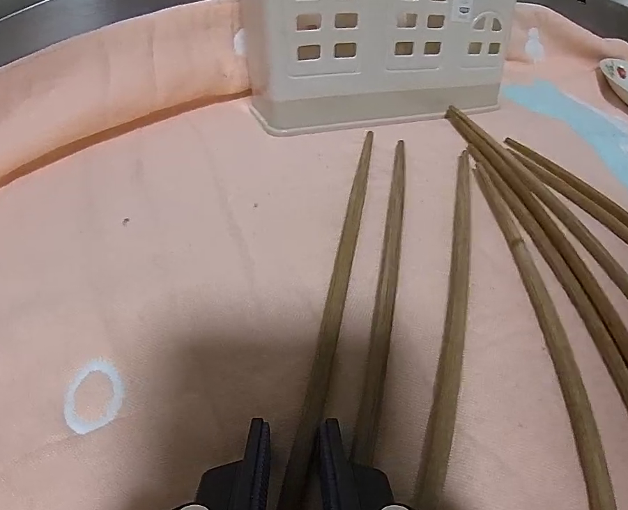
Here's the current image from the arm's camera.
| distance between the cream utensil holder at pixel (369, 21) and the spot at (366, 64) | 2.8 centimetres. |
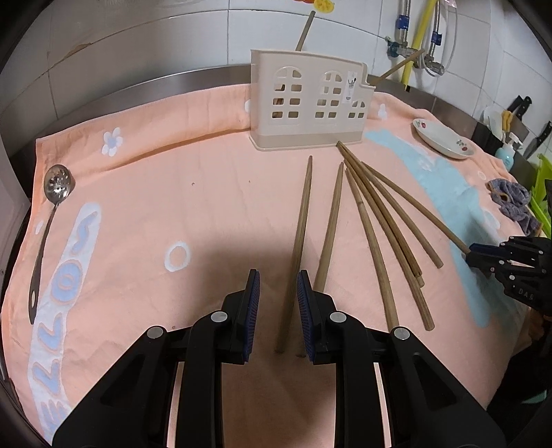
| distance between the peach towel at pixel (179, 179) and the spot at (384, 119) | 47.5 centimetres. |
